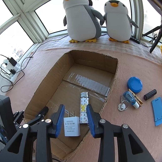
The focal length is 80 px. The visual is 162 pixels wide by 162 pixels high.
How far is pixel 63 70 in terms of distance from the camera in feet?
0.82

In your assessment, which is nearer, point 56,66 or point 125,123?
point 125,123

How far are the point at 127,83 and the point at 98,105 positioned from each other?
0.346 feet

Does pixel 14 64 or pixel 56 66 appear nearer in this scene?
pixel 56 66

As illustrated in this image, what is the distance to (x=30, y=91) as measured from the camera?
11.05 inches

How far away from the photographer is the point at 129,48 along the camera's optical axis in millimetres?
271

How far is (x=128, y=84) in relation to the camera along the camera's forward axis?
18.5cm

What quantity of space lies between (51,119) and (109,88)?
0.16m

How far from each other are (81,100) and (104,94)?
61 millimetres

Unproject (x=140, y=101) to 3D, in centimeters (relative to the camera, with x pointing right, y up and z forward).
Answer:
(15.7, -5.0, 15.2)

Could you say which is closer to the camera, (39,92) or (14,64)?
(39,92)

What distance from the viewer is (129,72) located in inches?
8.40

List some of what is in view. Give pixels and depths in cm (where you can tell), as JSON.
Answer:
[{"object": "white charger", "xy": [71, 126], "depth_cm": 14.7}, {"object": "cardboard box", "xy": [116, 69]}, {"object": "key", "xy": [120, 106], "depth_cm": 17.0}]

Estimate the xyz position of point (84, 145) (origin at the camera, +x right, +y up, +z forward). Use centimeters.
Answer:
(1.2, -15.8, 13.9)

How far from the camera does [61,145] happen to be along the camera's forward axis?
13.5cm

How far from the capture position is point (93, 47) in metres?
0.32

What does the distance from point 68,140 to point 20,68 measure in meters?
0.52

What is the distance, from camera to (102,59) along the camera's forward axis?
20.1cm
